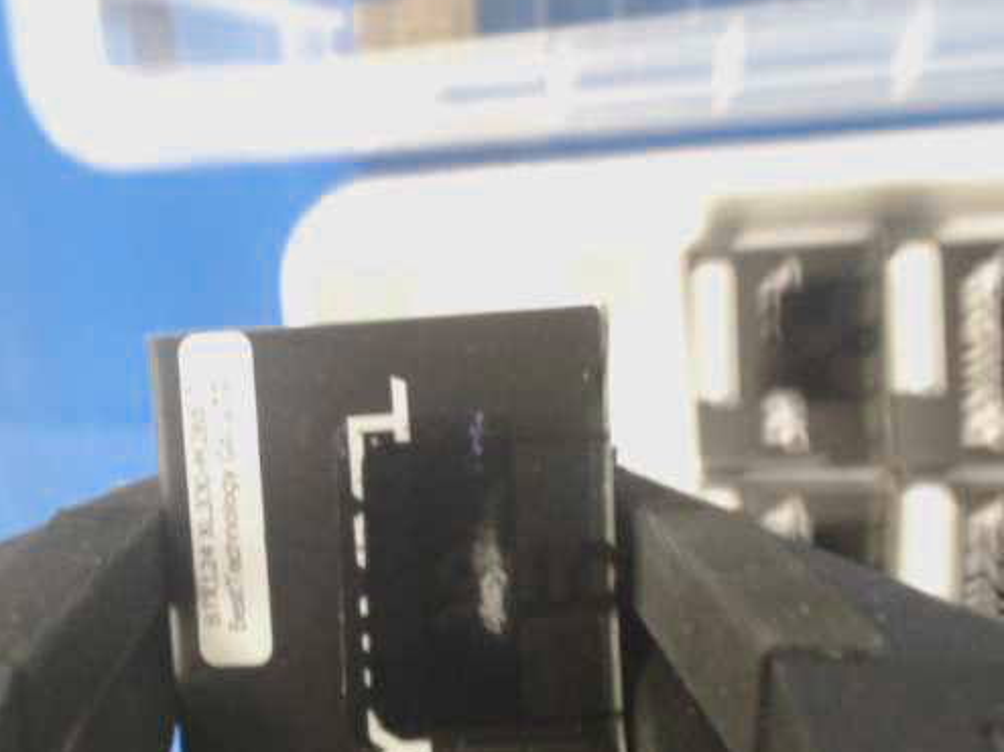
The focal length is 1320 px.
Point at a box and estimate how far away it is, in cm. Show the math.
Position in the image: (387, 490)
Opposite edges: (173, 609), (613, 580)
Span in the image = sqrt((613 - 173)**2 + (609 - 580)**2) = 441 px
Real span ~ 4.4 cm
Depth = focal length * real span / span in the image = 1320 * 4.4 / 441 = 13.2 cm
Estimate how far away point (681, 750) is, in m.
0.124
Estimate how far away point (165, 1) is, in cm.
30.6
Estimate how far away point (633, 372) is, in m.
0.386
